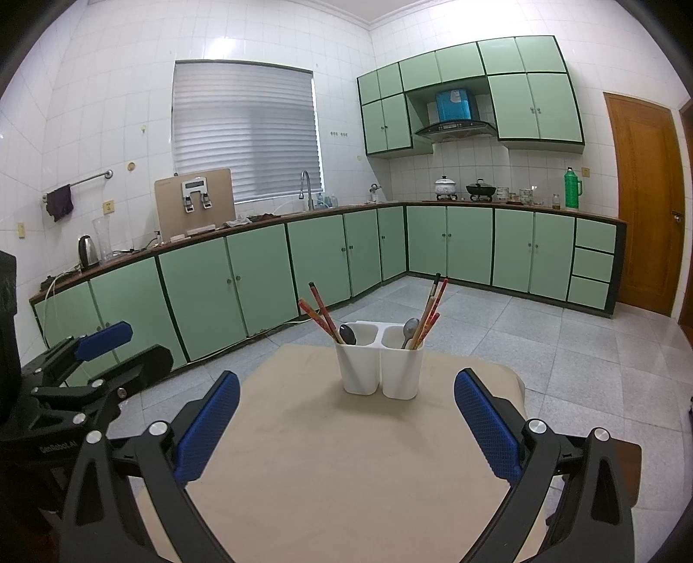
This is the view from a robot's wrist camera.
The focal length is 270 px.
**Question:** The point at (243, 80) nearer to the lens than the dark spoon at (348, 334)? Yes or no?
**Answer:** No

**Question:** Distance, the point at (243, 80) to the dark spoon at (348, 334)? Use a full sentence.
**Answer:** The point at (243, 80) and the dark spoon at (348, 334) are 241.3 cm apart.

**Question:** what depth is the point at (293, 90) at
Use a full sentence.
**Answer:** Looking through the camera, the point at (293, 90) is about 195.9 cm away.

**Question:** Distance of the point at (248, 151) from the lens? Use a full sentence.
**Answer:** The camera is separated from the point at (248, 151) by 187.6 cm.

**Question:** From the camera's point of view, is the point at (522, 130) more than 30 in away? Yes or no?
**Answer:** Yes

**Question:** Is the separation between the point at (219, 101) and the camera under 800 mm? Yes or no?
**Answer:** No

